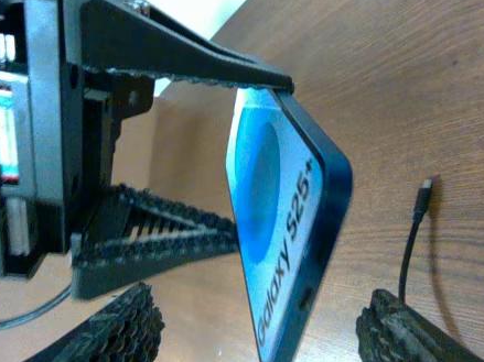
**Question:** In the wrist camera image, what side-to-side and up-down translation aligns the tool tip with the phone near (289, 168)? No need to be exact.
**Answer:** Right 1 centimetre, up 3 centimetres.

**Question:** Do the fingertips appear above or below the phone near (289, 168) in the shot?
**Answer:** The fingertips appear below the phone near (289, 168) in the shot.

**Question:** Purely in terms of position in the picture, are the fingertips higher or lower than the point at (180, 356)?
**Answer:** In the picture, the fingertips appear higher than the point at (180, 356).

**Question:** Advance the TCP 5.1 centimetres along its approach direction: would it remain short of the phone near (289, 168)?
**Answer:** No.

